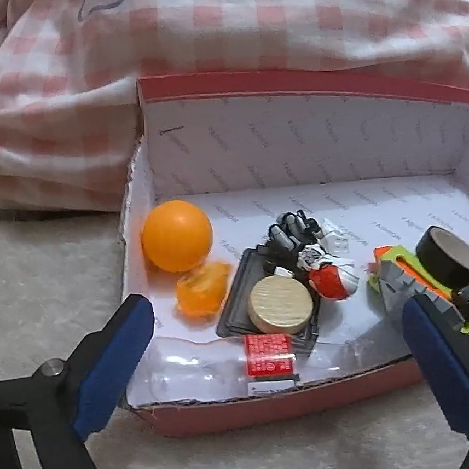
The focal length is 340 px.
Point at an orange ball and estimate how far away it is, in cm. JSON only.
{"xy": [176, 233], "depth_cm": 16.4}
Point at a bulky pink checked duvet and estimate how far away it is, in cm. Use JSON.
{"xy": [45, 13], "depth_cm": 17.7}
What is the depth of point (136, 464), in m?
0.101
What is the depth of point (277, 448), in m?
0.117
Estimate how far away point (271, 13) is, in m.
0.177
